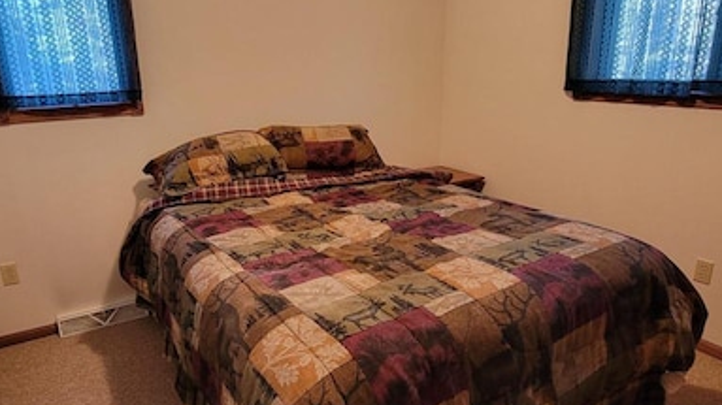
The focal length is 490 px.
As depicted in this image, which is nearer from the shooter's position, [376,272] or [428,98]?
[376,272]

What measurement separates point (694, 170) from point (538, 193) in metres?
0.82

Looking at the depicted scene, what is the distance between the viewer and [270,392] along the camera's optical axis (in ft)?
3.44

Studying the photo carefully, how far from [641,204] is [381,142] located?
1.52m

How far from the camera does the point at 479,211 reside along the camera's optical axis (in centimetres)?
207

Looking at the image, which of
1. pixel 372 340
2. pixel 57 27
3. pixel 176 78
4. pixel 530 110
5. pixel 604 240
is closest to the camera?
pixel 372 340

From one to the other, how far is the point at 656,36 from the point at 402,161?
1590 mm

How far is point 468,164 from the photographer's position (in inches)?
134

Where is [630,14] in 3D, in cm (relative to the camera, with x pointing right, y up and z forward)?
(125, 89, 243)

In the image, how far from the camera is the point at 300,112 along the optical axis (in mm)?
2937

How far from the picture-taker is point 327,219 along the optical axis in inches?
78.2

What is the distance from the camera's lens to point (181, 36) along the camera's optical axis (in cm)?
246

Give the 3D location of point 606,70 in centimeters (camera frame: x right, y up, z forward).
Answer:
(120, 66, 256)

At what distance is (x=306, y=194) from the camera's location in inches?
91.6

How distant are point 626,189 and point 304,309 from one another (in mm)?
2005

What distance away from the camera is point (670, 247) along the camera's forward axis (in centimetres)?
247

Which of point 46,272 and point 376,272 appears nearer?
point 376,272

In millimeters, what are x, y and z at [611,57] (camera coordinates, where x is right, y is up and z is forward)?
(1213, 714, 2529)

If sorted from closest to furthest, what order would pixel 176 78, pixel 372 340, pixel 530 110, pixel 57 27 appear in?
1. pixel 372 340
2. pixel 57 27
3. pixel 176 78
4. pixel 530 110

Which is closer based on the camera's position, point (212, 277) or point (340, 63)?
point (212, 277)

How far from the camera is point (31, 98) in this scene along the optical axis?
2.09m

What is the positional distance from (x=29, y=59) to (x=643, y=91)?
9.23 feet

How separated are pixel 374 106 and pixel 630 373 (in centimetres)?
211
